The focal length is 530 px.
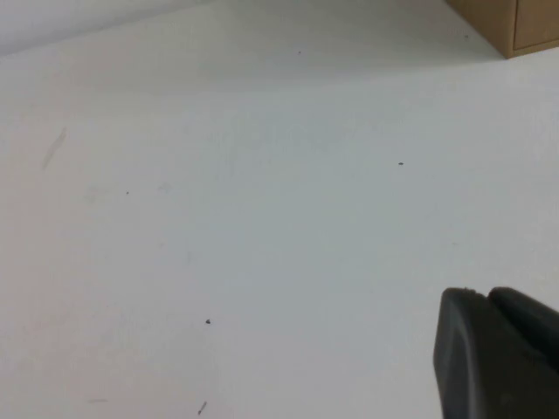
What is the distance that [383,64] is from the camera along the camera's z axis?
46.7 cm

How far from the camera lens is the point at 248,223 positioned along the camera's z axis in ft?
1.13

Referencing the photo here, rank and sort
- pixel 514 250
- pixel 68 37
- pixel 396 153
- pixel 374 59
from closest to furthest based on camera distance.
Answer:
pixel 514 250 → pixel 396 153 → pixel 374 59 → pixel 68 37

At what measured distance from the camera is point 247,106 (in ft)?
1.51

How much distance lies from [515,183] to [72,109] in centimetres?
40.6

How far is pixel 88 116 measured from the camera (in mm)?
503

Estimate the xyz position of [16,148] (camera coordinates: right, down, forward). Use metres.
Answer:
(-0.241, -0.060, 0.486)

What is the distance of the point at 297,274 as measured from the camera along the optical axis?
30.4cm

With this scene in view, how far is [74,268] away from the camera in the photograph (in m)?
0.35

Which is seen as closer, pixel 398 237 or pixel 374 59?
pixel 398 237

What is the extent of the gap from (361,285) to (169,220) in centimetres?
14.5

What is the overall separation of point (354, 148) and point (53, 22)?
0.43 metres

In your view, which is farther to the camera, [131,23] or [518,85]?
[131,23]

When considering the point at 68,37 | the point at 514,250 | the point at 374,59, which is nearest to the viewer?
the point at 514,250

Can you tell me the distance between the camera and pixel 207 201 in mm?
372

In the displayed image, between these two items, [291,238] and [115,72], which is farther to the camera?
[115,72]

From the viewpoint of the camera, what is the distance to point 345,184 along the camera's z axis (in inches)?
14.00

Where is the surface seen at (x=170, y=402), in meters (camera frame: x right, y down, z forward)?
(-0.054, 0.092, 0.260)

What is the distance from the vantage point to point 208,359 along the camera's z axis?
0.27 metres

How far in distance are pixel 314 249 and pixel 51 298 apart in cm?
16.5

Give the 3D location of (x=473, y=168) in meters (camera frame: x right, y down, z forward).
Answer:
(0.123, -0.030, 0.342)

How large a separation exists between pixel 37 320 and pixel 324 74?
30.6 centimetres
